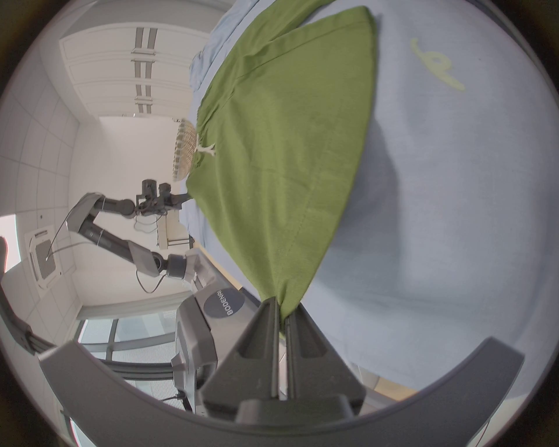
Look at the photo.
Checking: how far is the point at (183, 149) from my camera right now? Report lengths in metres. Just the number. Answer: 0.466
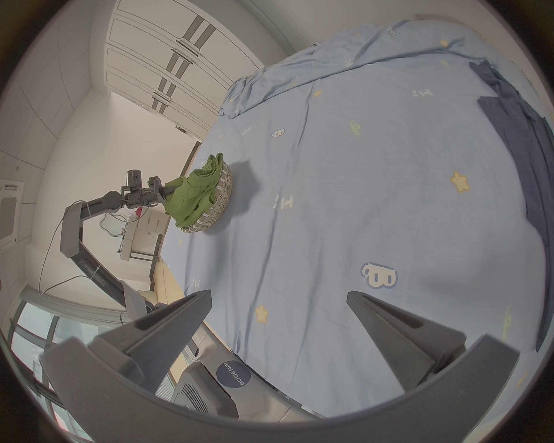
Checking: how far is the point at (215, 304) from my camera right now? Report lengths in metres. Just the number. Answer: 0.365
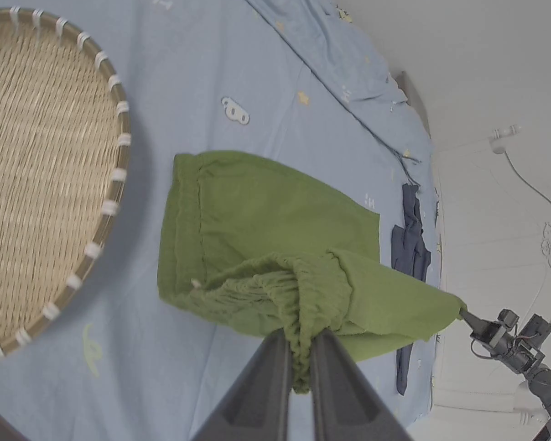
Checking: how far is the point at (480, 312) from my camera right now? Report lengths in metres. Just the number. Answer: 0.753
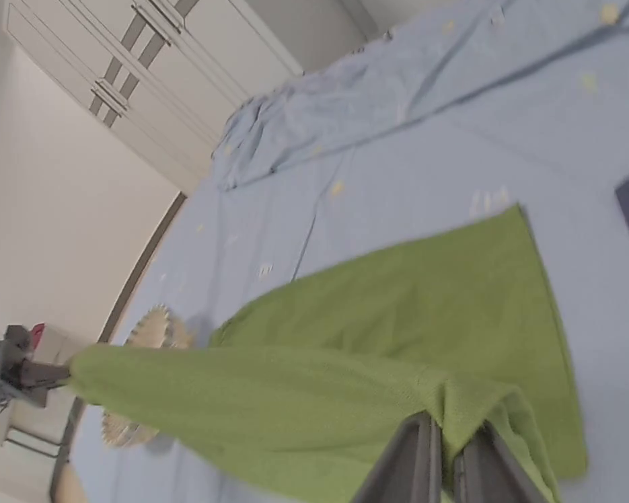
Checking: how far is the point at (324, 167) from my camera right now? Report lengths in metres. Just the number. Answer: 0.708
